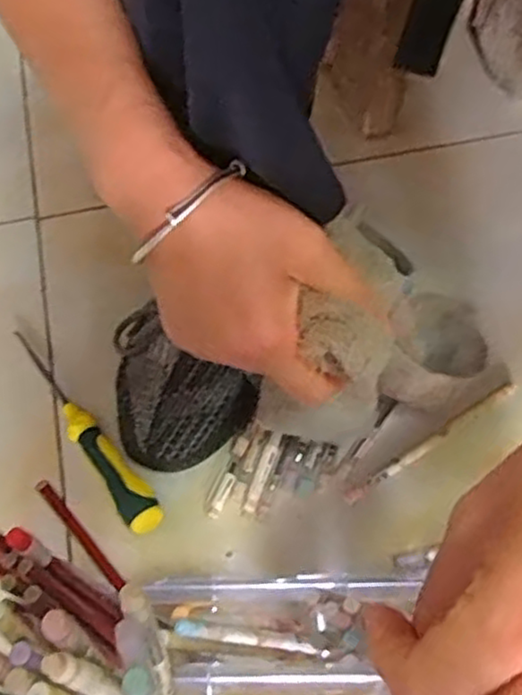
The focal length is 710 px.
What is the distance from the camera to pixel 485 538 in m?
0.206

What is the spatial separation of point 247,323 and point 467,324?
30.4 centimetres

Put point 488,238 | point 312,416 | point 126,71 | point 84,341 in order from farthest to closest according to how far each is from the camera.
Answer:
point 488,238
point 84,341
point 312,416
point 126,71

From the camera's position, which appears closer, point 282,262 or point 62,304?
point 282,262

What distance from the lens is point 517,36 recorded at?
0.697 m

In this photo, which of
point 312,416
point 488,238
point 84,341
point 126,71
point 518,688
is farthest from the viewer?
point 488,238

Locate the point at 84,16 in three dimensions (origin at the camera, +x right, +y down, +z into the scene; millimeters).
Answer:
(-75, -140, 310)

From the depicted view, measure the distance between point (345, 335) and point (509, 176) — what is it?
0.462 meters

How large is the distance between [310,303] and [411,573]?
24.2 centimetres

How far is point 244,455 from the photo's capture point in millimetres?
507

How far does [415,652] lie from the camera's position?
201 mm

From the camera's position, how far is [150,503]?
46.7 centimetres

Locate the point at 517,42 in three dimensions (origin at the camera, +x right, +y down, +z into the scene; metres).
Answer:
(0.234, -0.279, 0.707)

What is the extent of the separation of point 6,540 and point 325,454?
10.66 inches

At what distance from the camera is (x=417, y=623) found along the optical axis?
9.13 inches

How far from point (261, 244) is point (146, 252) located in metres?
0.053

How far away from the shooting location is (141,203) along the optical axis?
1.019ft

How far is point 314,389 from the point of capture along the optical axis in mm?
335

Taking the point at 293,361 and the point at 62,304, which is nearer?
the point at 293,361

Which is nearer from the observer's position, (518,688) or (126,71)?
(518,688)

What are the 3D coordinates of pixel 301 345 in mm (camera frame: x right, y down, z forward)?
(17, 0, 314)

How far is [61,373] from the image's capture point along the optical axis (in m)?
0.544

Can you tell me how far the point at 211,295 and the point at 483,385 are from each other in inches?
11.85
